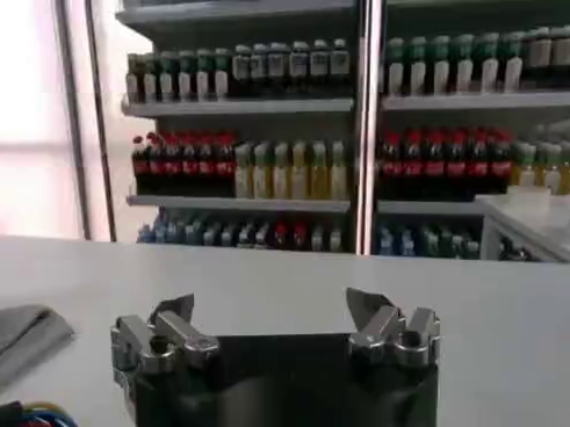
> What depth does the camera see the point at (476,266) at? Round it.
0.63 m
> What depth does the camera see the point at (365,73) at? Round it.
1.18 m
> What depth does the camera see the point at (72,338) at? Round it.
0.42 m
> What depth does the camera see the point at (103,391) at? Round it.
0.34 m
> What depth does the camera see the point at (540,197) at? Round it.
1.07 m
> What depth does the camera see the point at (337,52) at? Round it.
1.37 m
